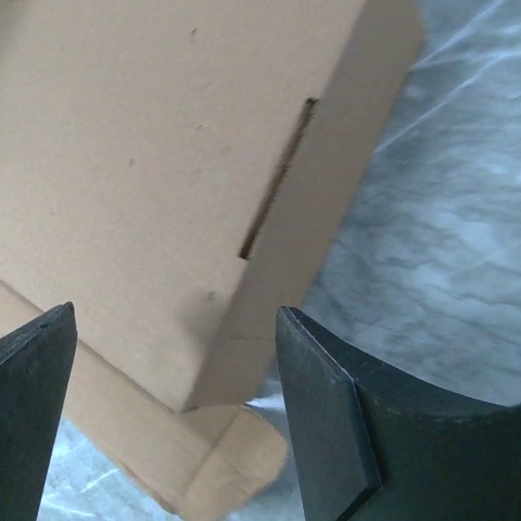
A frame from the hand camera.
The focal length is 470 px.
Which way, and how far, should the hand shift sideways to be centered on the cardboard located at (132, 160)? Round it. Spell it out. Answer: two centimetres to the left
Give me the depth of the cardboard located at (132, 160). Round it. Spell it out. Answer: twenty centimetres
